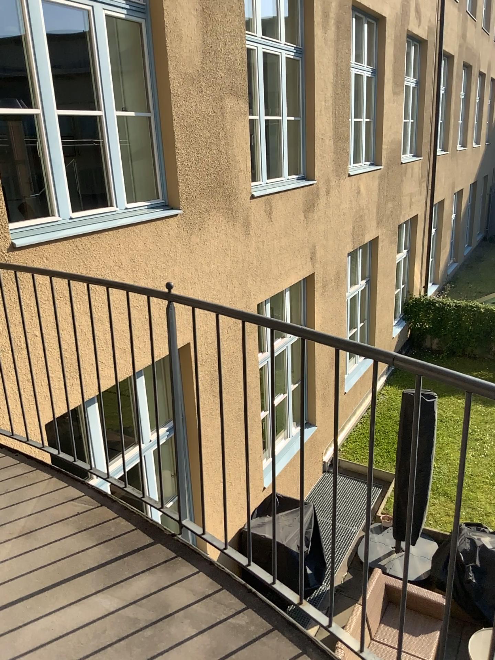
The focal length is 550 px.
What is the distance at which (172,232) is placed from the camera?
4.71m

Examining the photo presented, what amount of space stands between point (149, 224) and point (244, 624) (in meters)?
3.48

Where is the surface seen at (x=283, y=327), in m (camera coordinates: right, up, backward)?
(0.10, 0.00, -1.61)

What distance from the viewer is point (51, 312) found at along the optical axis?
3811 millimetres

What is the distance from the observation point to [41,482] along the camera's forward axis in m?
2.66

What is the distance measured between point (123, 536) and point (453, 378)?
1612 mm

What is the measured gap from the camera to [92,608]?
192cm

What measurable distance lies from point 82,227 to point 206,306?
2.75m

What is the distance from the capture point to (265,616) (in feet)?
6.05

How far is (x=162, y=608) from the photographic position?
1905 mm

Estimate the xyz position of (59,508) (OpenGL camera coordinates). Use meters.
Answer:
(-0.85, -0.81, -2.46)

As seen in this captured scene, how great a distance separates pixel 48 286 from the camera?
3.77 m

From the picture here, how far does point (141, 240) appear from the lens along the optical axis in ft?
15.1

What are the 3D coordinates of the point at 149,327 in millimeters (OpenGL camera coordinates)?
(-639, 4, -3539)

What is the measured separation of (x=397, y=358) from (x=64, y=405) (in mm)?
3248

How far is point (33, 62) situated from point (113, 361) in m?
2.14

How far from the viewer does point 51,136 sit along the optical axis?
391 cm
